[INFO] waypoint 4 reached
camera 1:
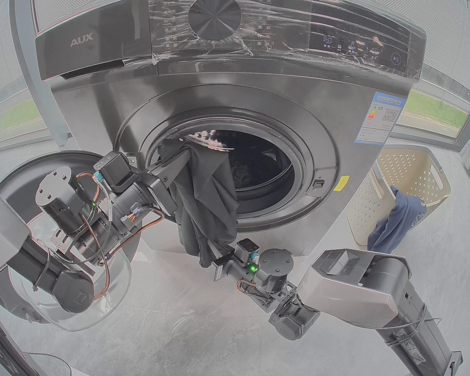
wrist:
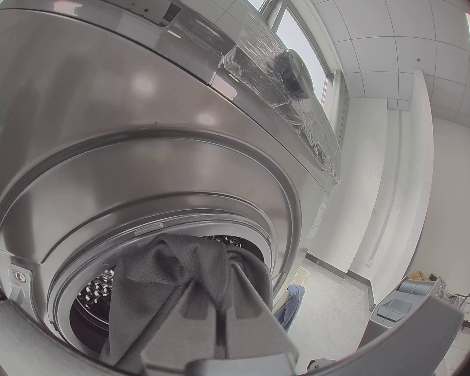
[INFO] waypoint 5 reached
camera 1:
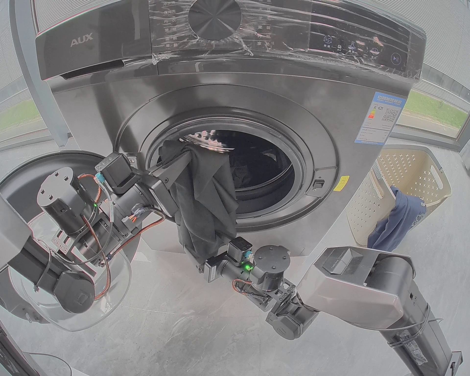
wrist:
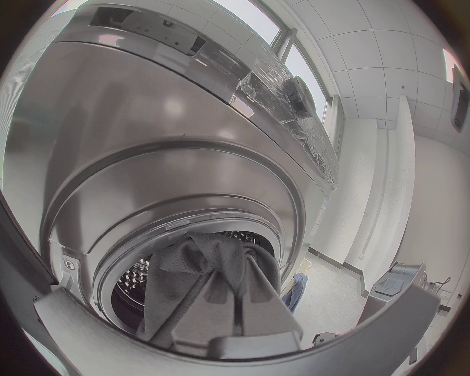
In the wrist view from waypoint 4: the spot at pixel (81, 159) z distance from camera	6 centimetres
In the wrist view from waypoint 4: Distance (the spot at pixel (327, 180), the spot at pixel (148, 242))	32 centimetres
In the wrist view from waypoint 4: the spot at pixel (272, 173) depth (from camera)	18 centimetres
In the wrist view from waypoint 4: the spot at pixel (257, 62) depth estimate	10 centimetres
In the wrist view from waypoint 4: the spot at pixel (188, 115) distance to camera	9 centimetres
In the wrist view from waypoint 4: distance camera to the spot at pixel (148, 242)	10 centimetres
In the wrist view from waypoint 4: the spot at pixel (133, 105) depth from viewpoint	7 centimetres
